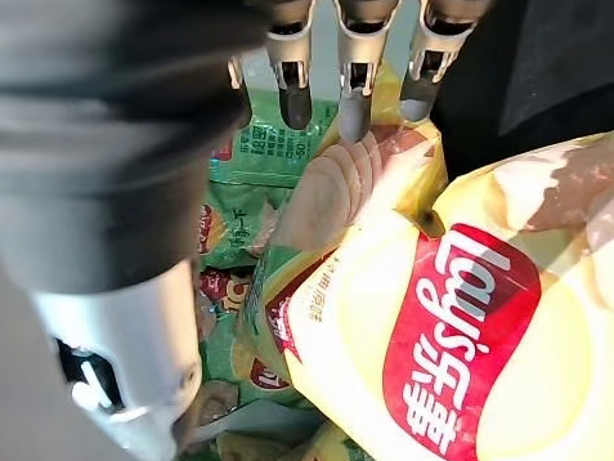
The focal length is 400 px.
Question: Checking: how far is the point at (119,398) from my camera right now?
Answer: 7.9 cm

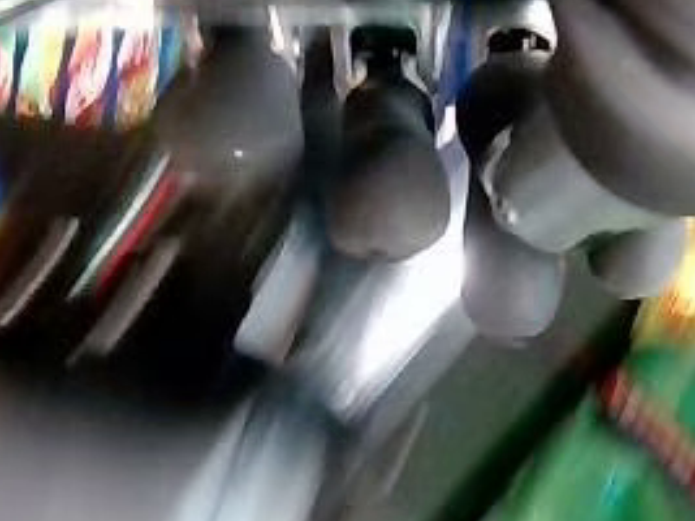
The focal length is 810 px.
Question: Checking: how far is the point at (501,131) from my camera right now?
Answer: 10.7 cm

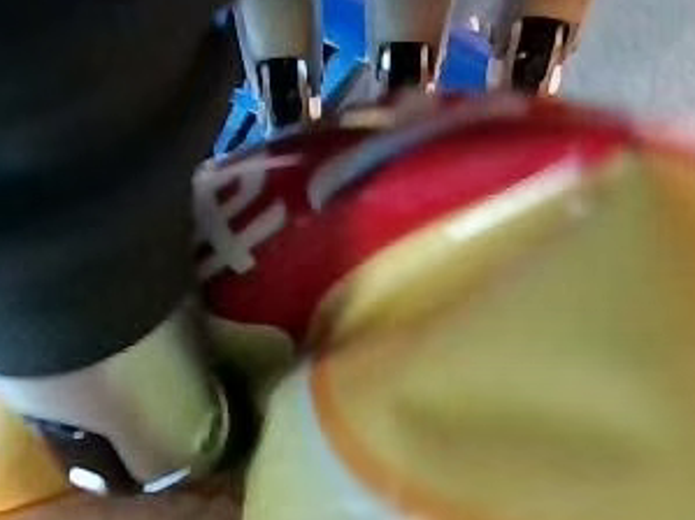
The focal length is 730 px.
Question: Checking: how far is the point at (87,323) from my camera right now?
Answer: 7.2 cm

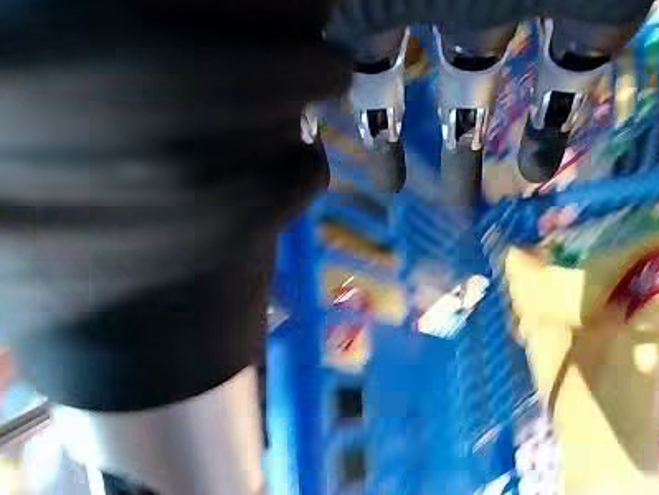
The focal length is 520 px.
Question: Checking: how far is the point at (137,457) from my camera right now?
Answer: 6.5 cm

